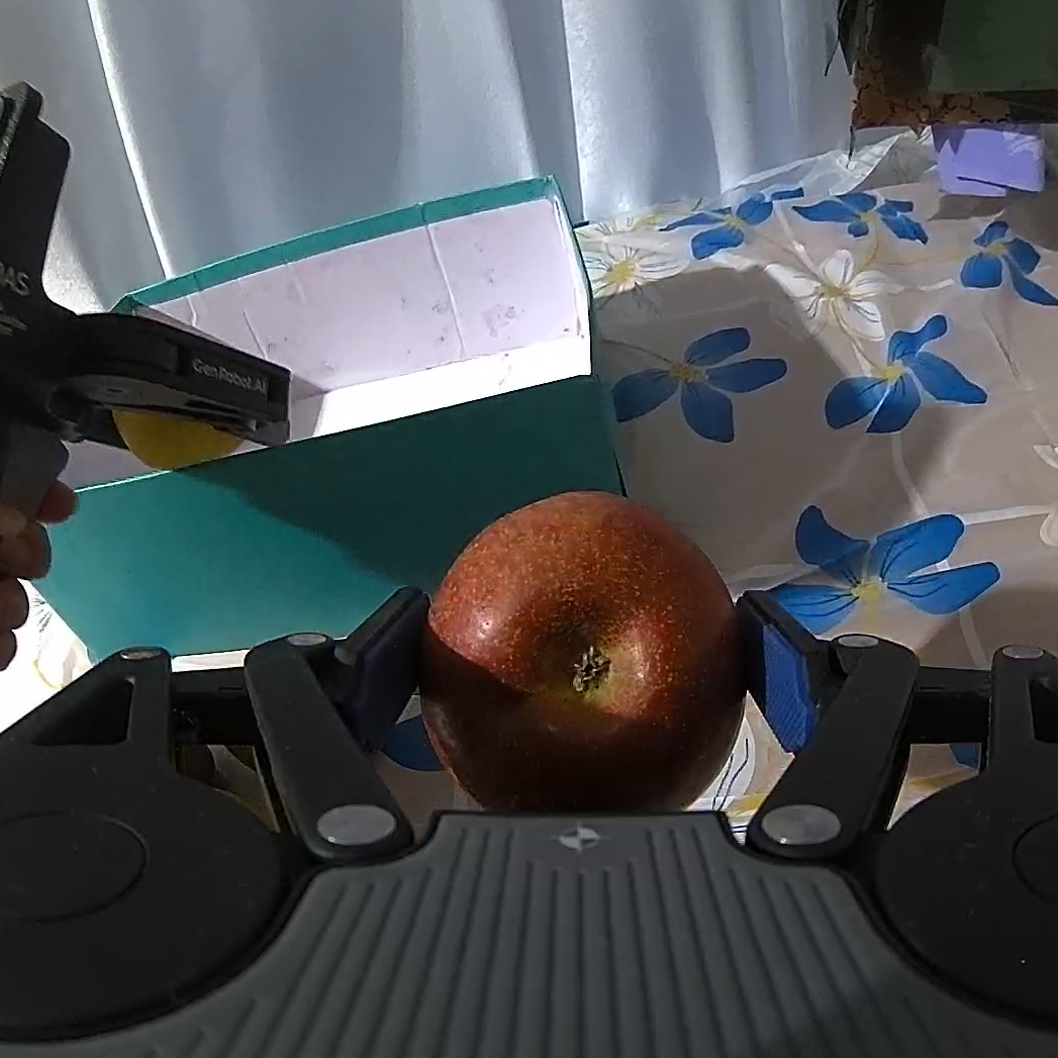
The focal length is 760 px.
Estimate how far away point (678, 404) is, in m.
0.40
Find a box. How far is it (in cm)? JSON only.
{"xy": [430, 376], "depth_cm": 46.7}
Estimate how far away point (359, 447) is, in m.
0.25
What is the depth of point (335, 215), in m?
0.56
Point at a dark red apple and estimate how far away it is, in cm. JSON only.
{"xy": [582, 650], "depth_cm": 10.9}
